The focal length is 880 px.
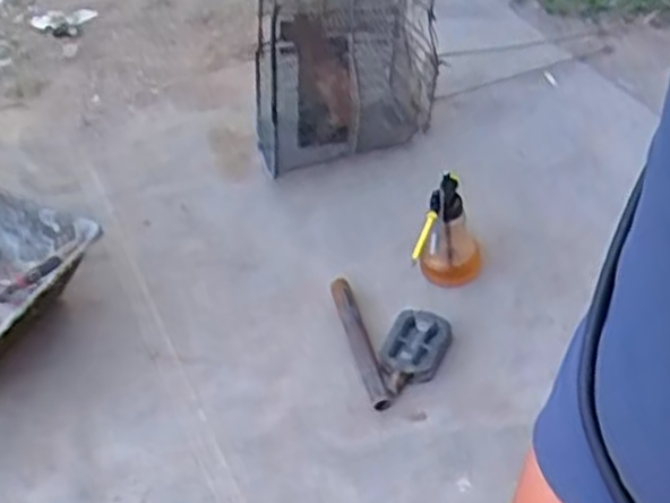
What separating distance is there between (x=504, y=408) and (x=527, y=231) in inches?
9.59

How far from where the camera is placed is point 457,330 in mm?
1053

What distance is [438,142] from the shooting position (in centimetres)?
121.7

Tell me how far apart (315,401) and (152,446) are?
194mm

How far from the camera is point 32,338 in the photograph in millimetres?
1152

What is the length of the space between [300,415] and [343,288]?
0.165 m

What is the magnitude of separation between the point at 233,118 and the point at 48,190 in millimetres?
319

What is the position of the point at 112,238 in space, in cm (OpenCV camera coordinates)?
(-31.5, -1.8, 124.8)

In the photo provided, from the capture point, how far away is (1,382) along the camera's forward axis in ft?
3.662

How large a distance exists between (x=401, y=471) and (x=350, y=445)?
0.068 m

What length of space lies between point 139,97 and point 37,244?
411 millimetres

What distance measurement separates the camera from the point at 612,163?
1.177 meters

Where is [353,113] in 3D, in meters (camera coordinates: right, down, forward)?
(0.026, -0.188, 1.200)

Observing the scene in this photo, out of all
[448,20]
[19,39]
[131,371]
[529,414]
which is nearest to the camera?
[529,414]

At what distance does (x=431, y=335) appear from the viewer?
3.443 feet

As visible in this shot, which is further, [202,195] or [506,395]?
[202,195]

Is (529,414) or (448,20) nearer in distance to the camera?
(529,414)

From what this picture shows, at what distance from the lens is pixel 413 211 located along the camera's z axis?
3.921ft

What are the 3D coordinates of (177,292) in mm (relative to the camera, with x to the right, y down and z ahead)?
(-209, 55, 1165)

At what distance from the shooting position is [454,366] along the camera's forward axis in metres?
1.026

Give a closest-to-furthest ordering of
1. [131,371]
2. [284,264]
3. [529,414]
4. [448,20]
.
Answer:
[529,414]
[131,371]
[284,264]
[448,20]

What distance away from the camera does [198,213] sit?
1.271 meters
